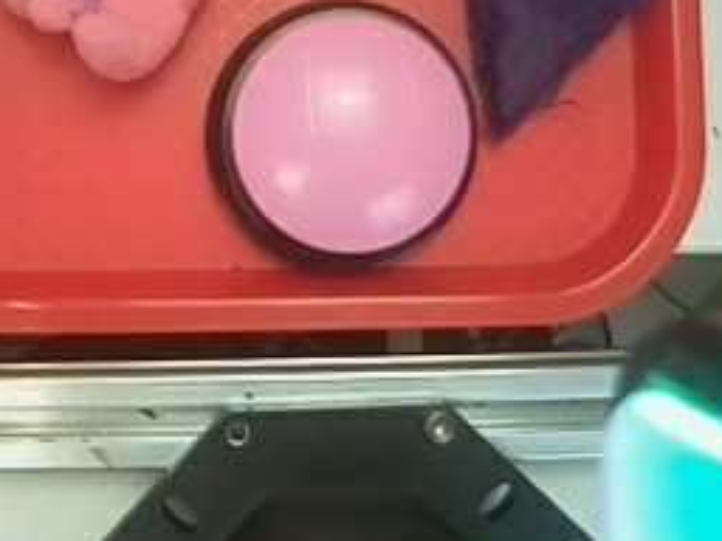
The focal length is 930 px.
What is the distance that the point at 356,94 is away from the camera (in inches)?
10.67

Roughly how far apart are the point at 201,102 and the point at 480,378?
12.3 cm

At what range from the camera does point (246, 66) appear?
0.272 meters

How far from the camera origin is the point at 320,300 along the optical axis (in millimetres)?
294

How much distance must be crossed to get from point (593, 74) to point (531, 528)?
0.469 feet

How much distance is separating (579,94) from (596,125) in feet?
0.038

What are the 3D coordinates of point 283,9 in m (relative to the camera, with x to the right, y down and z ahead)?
(-0.024, -0.084, 0.294)

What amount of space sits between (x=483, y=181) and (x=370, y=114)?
52mm

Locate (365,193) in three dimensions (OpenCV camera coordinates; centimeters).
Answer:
(0.2, -2.2, 27.5)

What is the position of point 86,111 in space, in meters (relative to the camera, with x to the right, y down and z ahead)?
(-0.087, -0.050, 0.289)

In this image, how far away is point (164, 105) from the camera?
29.2cm

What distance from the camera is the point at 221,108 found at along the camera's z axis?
0.909 ft

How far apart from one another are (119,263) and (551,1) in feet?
0.531

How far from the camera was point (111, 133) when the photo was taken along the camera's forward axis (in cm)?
29.0

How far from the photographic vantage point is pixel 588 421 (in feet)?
0.996

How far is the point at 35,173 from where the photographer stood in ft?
0.945

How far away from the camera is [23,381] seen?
0.943 ft

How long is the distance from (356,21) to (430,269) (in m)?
0.084
